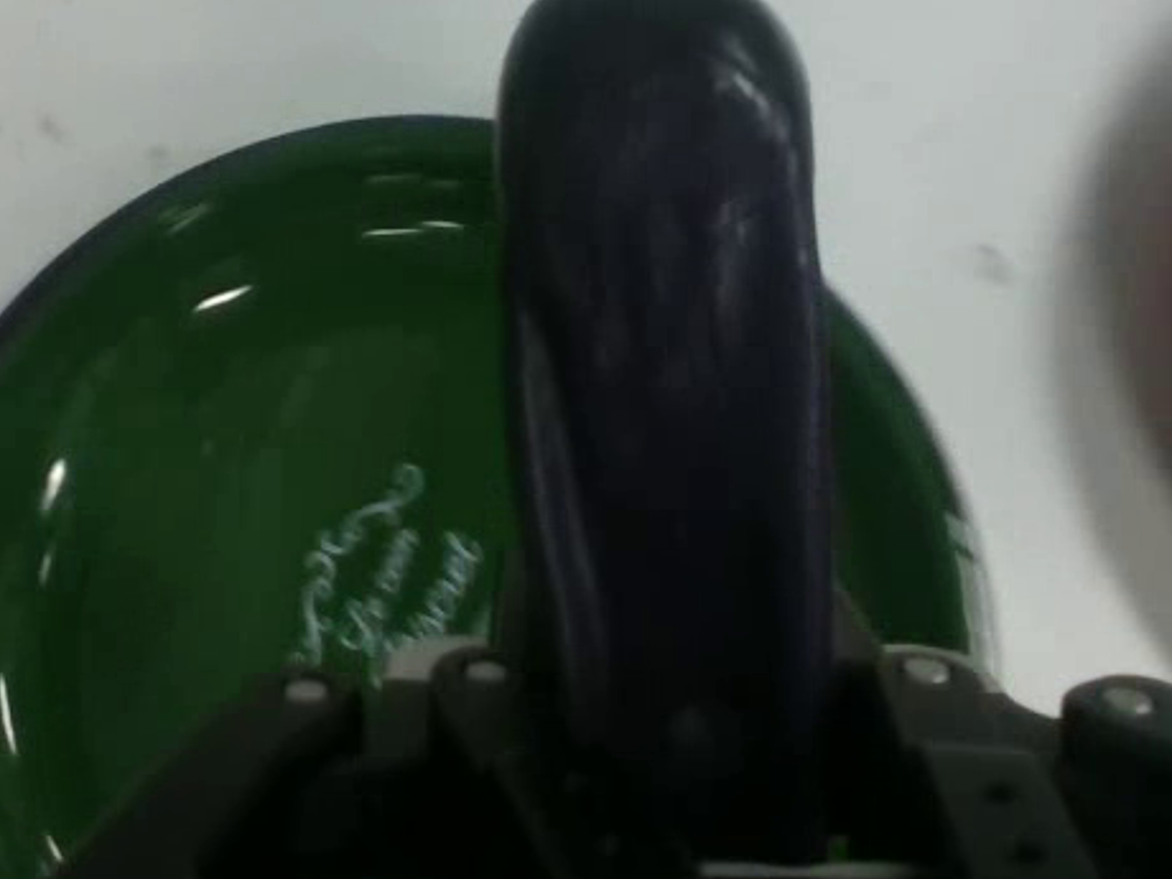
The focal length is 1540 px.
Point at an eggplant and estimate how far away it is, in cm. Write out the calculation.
Position in the image: (663, 373)
Edge pixels: (515, 417), (825, 406)
Apparent span = √((825 - 515)² + (417 - 406)²) = 310 px
Actual span ≈ 3.0 cm
Distance from the camera = focal length · actual span / apparent span = 1540 · 3.0 / 310 = 14.9 cm
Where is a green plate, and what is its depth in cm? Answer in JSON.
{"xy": [174, 579], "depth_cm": 33.5}
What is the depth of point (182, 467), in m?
0.341
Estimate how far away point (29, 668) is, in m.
0.325
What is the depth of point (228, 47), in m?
0.376
